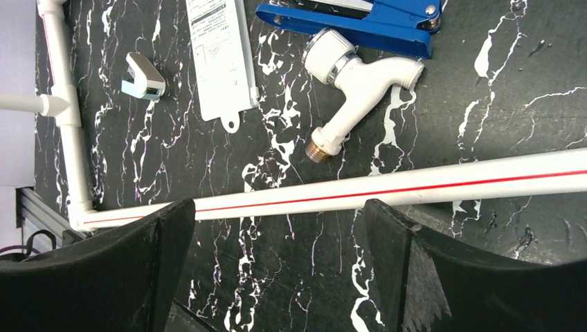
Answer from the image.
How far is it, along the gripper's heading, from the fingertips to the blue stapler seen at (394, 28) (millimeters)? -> I'd say 120 millimeters.
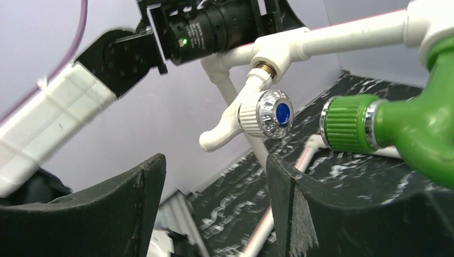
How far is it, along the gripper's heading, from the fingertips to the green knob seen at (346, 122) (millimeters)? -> I'd say 9 millimeters.
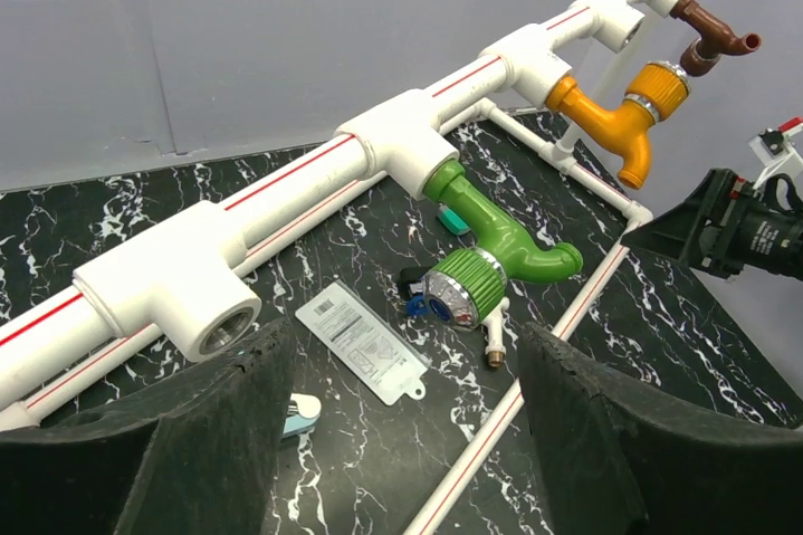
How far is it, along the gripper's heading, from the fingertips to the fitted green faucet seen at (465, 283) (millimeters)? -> I'd say 67 millimeters.
